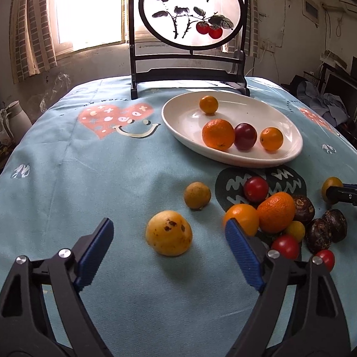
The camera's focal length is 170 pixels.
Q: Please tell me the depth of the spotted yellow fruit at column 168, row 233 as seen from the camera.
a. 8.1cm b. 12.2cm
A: b.
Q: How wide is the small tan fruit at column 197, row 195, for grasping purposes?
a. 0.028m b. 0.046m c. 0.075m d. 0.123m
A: a.
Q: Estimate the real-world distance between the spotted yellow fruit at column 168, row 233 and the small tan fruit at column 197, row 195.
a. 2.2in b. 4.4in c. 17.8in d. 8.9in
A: a.
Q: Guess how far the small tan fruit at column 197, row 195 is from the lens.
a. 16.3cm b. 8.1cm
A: a.
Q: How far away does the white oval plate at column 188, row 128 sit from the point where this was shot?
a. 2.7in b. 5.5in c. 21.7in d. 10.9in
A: d.
